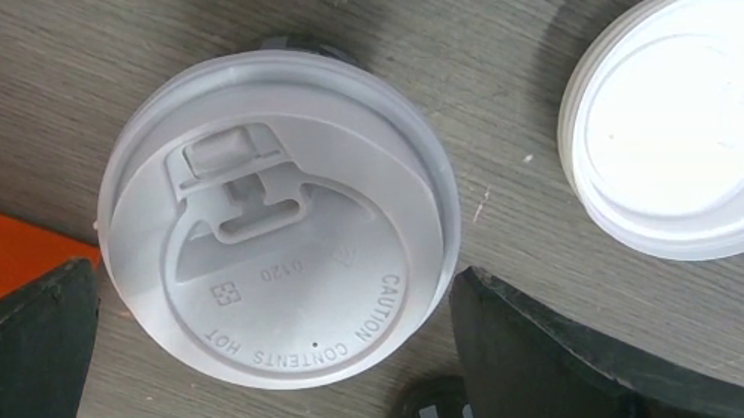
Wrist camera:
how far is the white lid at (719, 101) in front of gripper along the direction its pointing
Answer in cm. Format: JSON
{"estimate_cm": 8.3}

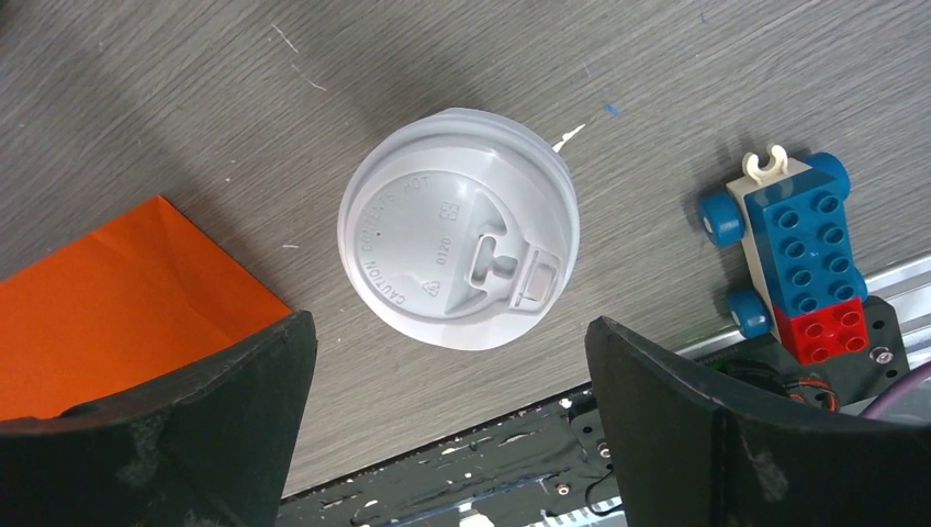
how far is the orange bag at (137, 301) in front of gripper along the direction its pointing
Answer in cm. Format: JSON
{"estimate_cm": 5.1}

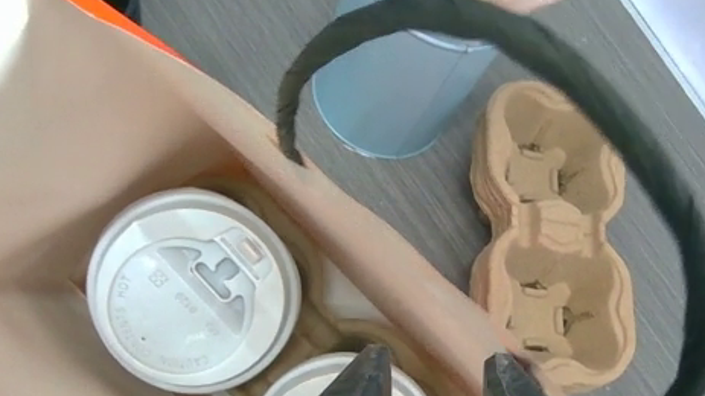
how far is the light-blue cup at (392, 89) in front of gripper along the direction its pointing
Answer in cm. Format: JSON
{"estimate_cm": 27.7}

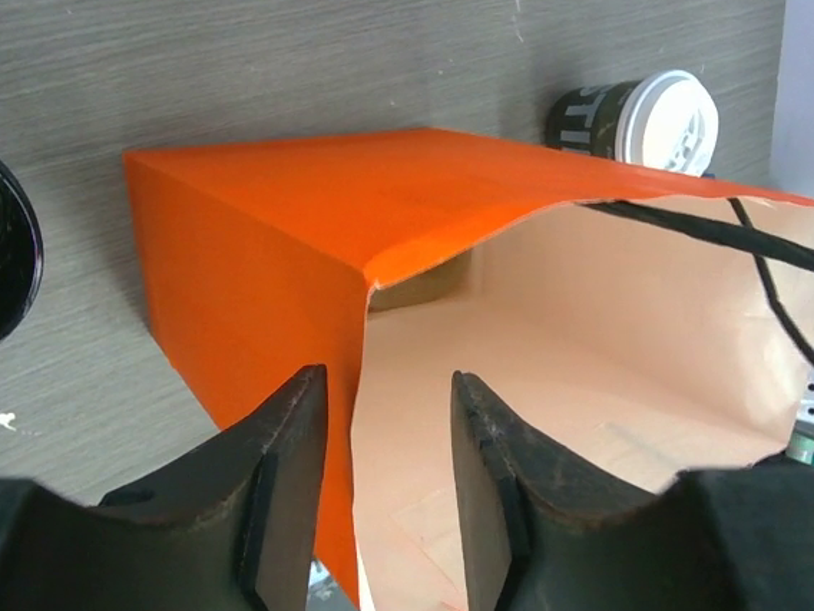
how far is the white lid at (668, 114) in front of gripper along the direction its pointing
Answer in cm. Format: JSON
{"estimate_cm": 28.8}

